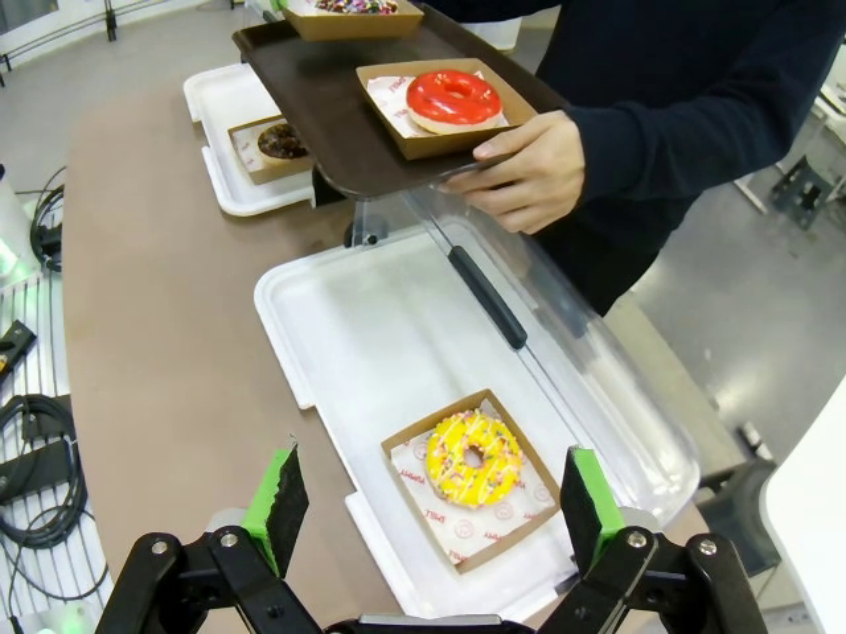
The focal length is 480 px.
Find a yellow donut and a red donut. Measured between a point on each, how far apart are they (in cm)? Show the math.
Yellow donut: pixel (465, 485), depth ≈ 42.6 cm
Red donut: pixel (451, 102), depth ≈ 38.7 cm
Difference across the image ≈ 34.3 cm
Depth difference = 42.6 - 38.7 = 3.9 cm
Total distance = √(difference across the image² + depth difference²) = √(34.3² + 3.9²) = 34.5 cm
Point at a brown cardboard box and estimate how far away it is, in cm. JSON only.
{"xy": [483, 399], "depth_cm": 48.1}
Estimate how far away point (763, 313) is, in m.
1.982
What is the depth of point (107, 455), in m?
0.417
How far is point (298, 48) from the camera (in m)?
0.489
